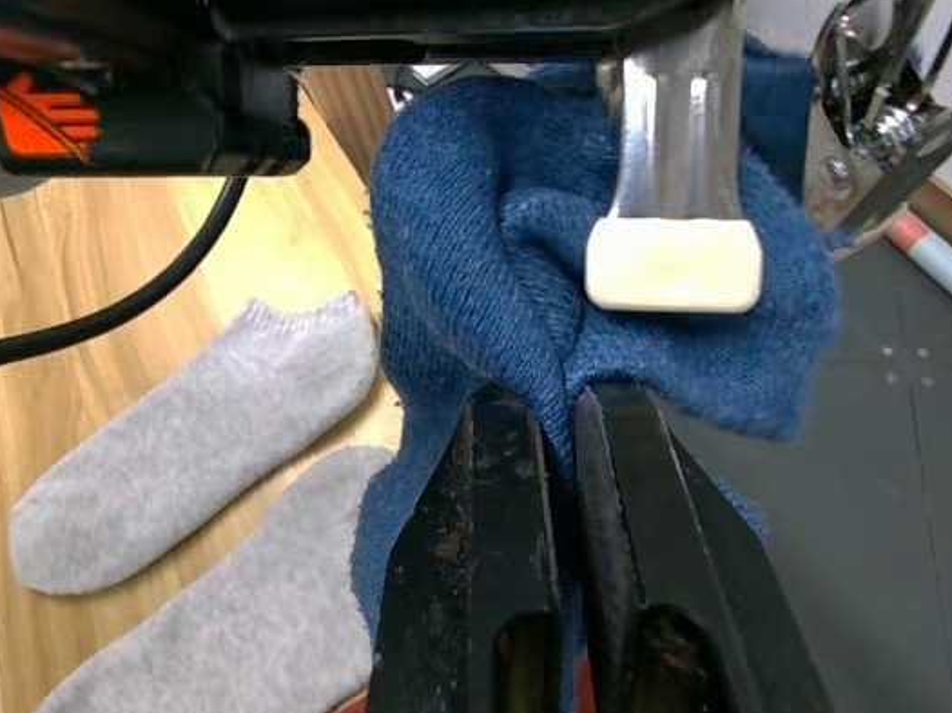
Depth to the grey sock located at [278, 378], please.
About 33.1 cm from the camera.

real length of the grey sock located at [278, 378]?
It comes to about 18.1 cm.

